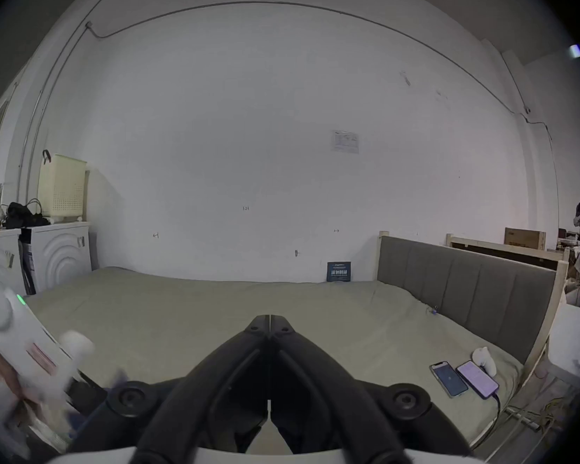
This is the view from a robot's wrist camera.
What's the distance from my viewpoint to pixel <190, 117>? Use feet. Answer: 3.7
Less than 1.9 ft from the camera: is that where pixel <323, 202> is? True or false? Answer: False.
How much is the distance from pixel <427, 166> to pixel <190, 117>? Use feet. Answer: 6.2
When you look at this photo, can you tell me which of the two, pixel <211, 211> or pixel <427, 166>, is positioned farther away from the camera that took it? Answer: pixel <427, 166>
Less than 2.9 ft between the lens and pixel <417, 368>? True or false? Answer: True.
